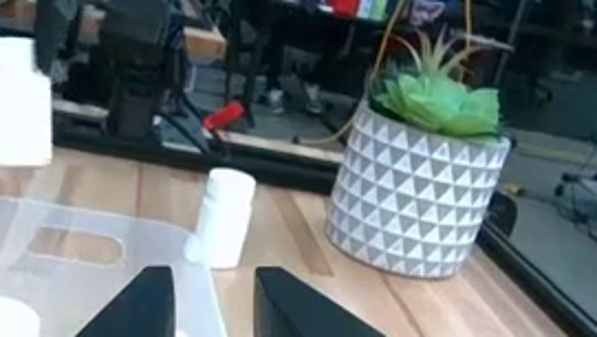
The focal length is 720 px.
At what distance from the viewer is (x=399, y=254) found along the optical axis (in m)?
0.63

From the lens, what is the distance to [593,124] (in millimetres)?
4380

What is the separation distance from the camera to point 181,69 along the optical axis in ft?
2.45

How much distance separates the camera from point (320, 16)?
3573mm

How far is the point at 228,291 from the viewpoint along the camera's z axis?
52.5cm

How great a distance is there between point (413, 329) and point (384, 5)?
131.01 inches

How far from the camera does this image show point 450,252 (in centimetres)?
64.1

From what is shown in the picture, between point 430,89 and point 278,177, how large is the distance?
0.23 meters

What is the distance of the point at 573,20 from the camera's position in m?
4.29

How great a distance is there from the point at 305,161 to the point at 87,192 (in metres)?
0.29

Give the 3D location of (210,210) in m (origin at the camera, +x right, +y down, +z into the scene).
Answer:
(-0.069, 0.032, 0.549)

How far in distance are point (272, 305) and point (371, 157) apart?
0.54 m

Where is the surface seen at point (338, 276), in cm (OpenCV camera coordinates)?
(3.0, 8.9, 60.4)

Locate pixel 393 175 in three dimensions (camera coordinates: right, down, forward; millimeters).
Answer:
(74, 6, 618)

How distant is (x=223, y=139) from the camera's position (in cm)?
81.1

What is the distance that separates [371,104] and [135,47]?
9.32 inches

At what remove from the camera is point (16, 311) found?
24.1 centimetres
